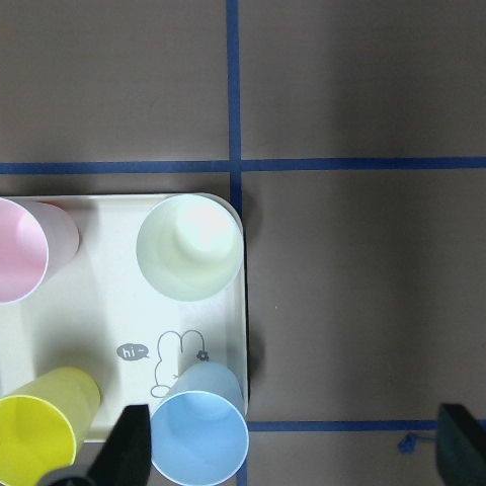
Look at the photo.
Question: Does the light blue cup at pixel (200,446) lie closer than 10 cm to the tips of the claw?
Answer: No.

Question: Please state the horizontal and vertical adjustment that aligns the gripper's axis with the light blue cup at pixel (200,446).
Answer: Left by 6.4 cm, down by 13.4 cm.

